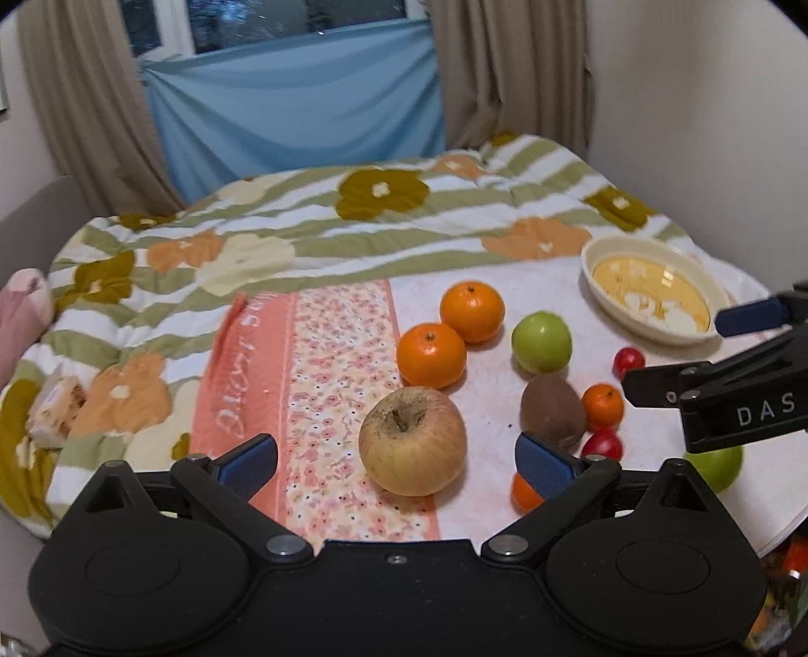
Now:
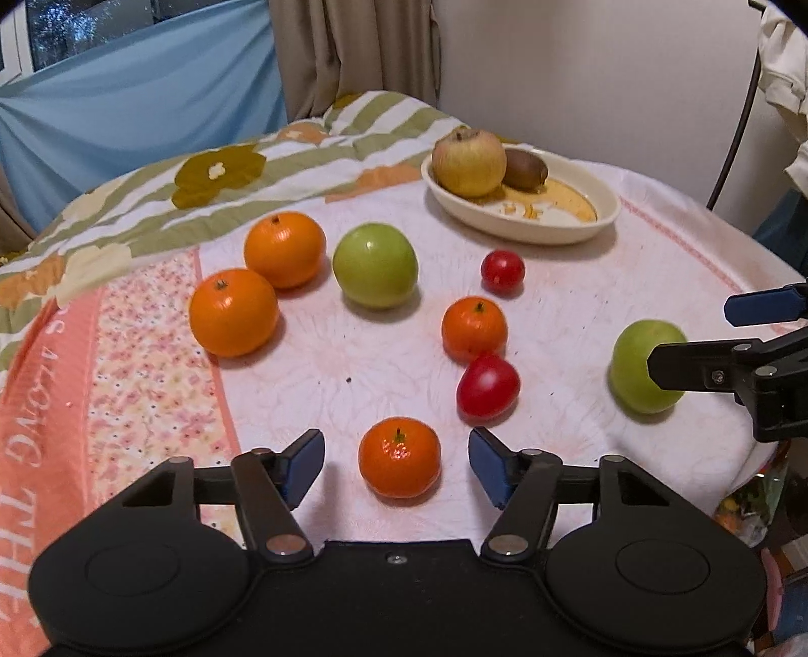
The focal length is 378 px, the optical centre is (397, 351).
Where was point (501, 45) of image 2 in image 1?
[649, 107]
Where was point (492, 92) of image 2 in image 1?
[638, 153]
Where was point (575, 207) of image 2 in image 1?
[695, 309]
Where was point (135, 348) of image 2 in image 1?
[334, 360]
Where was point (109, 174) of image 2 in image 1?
[267, 164]
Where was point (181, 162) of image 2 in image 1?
[345, 173]
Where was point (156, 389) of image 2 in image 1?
[356, 399]
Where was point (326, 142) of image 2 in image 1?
[484, 180]
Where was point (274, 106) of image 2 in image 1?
[433, 130]
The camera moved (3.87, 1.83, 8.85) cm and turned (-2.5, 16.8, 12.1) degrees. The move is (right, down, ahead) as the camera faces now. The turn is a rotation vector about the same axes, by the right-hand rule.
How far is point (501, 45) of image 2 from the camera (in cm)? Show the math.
Match in image 1: (649, 107)
Lens distortion: too large to triangulate
Estimated depth ~ 90.9 cm
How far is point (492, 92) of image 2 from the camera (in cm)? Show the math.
Match in image 1: (638, 153)
Lens distortion: too large to triangulate
Estimated depth ~ 107.2 cm
